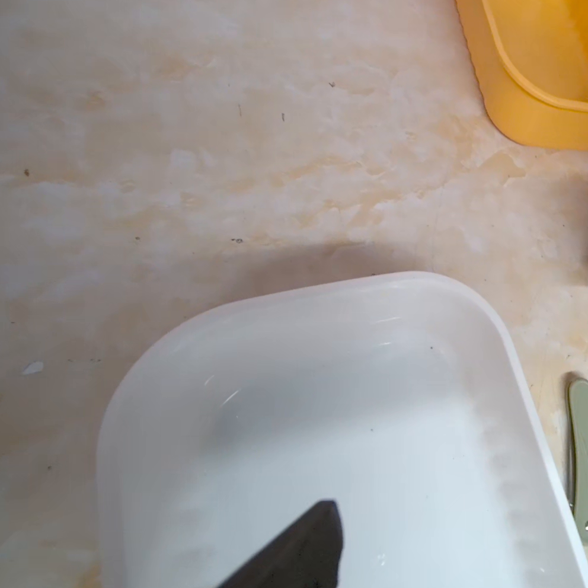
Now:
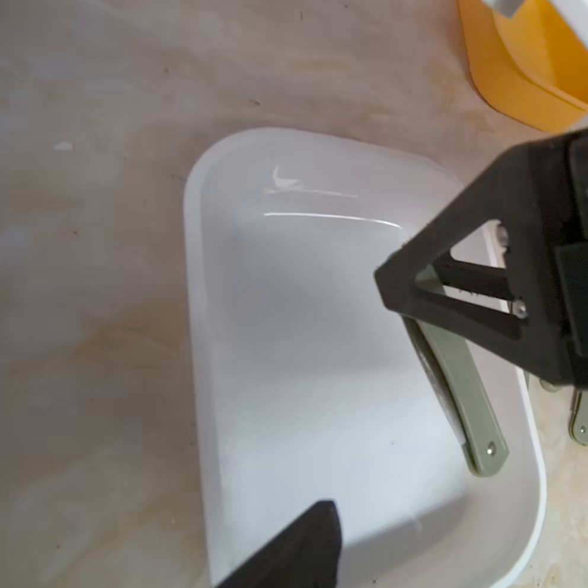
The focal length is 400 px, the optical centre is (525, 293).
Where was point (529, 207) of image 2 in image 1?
moved
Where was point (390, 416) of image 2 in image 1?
out of view
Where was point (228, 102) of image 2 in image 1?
[207, 251]
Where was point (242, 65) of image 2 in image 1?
[219, 201]
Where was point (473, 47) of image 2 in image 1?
[484, 81]
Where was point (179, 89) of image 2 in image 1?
[153, 256]
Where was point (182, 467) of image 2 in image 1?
out of view
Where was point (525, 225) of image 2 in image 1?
moved
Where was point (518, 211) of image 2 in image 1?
moved
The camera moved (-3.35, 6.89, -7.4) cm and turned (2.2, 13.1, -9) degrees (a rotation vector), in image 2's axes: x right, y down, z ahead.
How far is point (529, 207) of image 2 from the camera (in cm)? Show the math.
Match in image 1: it moved, so can't triangulate
Depth by eye ≈ 10.5 cm
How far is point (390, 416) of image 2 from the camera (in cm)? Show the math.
Match in image 1: out of view, so can't triangulate
Depth by eye ≈ 26.3 cm
